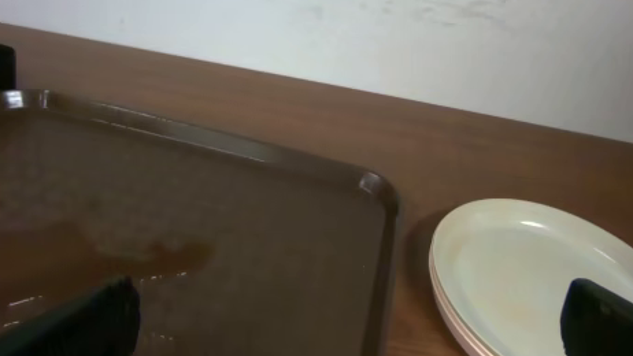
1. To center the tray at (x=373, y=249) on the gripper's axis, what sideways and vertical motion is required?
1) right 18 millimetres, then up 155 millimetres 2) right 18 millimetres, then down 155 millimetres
2) right 18 millimetres, then down 155 millimetres
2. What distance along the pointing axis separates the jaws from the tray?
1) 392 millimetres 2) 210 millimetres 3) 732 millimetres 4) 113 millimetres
2) 210 millimetres
